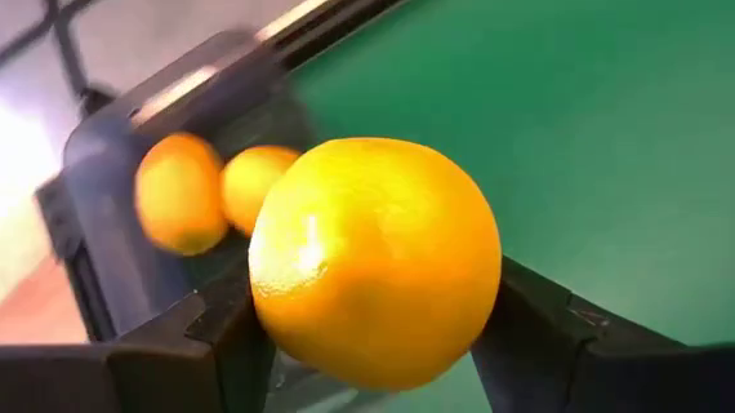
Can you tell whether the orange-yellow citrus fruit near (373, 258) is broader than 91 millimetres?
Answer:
No
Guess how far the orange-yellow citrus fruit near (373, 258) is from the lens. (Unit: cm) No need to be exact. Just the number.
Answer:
7
